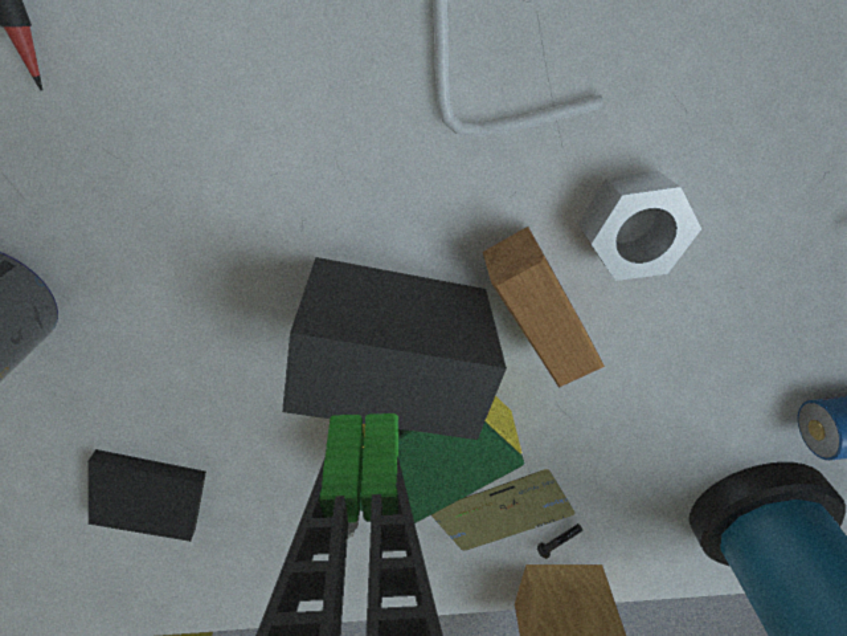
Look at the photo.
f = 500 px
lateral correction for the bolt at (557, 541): right
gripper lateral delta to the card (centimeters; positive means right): 7.5
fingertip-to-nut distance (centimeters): 15.8
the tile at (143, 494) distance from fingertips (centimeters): 24.6
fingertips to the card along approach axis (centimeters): 10.1
